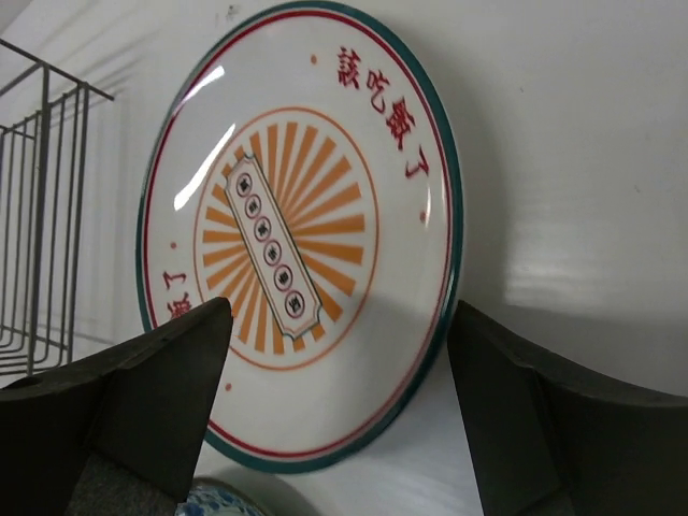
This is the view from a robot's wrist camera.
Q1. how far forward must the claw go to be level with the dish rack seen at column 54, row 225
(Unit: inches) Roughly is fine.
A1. 7 inches

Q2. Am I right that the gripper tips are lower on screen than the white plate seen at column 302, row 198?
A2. yep

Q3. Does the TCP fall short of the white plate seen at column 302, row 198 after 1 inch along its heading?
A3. yep

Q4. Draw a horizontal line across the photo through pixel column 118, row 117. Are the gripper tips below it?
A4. yep

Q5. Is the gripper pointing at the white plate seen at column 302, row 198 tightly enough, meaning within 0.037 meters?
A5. yep

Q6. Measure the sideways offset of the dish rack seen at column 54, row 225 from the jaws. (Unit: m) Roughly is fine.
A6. left by 0.27 meters

